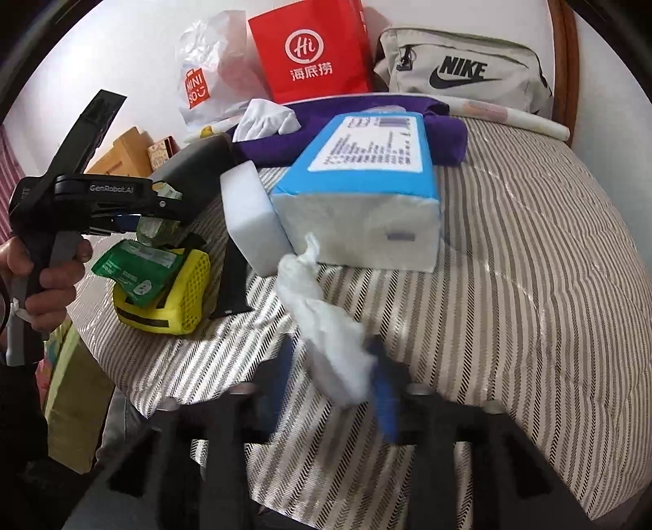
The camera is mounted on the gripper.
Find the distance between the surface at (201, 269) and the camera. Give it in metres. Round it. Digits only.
0.16
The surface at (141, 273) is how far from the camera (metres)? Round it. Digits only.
0.14
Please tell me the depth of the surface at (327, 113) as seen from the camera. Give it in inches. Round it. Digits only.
15
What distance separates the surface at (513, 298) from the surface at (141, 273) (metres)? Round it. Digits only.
0.25
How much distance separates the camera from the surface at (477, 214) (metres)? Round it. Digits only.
0.18
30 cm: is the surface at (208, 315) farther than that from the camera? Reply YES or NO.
NO
